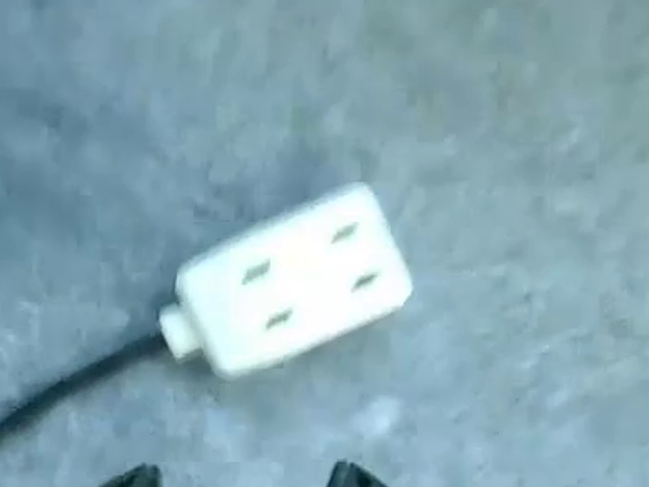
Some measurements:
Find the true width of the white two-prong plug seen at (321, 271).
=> approx. 1.2 inches
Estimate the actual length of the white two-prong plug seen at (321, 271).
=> approx. 2.3 inches
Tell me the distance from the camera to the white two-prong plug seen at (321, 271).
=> approx. 6.7 inches
